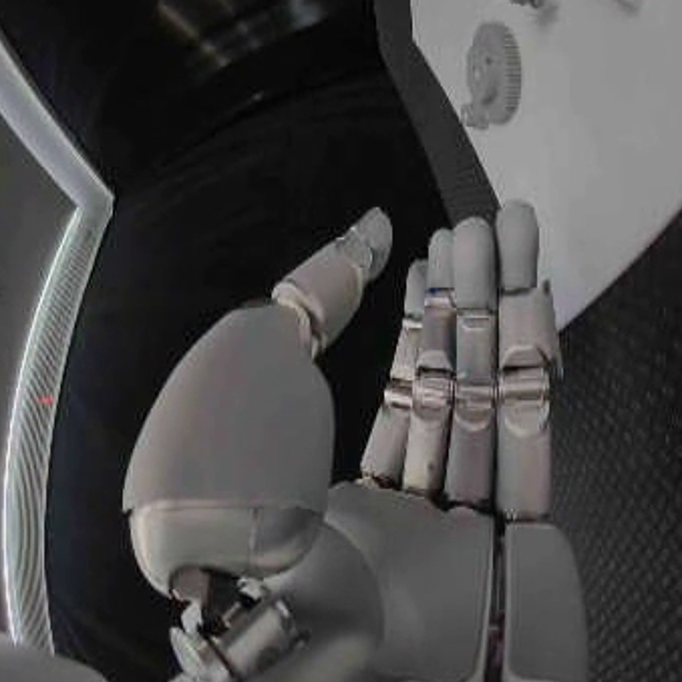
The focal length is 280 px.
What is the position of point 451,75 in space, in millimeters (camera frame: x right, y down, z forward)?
(115, -221, 213)

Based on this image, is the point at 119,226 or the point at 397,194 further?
the point at 119,226

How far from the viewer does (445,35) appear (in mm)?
191

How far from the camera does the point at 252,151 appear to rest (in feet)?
3.62

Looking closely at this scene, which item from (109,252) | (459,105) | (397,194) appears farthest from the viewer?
(109,252)

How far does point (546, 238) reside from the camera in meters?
0.14

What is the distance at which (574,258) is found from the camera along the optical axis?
4.78 inches

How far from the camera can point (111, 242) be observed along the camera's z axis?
1.19 m

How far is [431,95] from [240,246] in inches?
32.87

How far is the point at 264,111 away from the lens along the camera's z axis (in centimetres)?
118.1

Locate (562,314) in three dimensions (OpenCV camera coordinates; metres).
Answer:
(0.150, -0.013, 0.145)

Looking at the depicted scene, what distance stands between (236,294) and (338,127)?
0.71m

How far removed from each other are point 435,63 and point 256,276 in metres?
0.78

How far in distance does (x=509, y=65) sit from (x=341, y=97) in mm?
1245

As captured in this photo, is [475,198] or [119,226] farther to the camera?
[119,226]

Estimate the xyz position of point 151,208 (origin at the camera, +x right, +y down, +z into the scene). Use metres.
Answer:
(-1.025, -0.562, 1.178)

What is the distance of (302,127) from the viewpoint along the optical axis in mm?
1068

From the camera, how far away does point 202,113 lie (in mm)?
1129

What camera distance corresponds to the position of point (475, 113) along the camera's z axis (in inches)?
6.68

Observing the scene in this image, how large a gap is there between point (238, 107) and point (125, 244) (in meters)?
0.84

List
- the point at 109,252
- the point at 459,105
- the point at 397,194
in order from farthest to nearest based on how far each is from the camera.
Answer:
the point at 109,252
the point at 397,194
the point at 459,105

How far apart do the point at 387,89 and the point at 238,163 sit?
755 mm

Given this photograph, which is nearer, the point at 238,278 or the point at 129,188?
the point at 238,278
